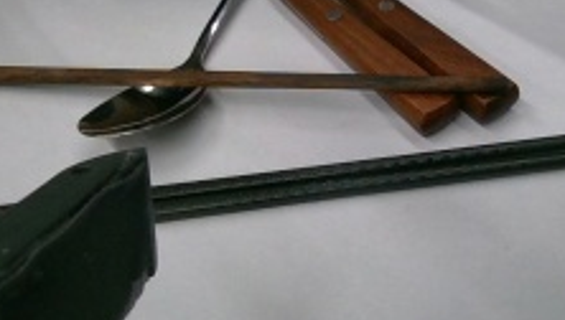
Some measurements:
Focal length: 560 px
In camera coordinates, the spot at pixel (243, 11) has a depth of 9.0in.
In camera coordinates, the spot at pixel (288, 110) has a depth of 7.5in.
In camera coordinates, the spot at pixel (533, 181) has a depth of 6.0in.
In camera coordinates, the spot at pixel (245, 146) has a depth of 7.2in.
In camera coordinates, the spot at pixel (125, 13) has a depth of 9.7in.
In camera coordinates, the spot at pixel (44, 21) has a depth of 10.0in.
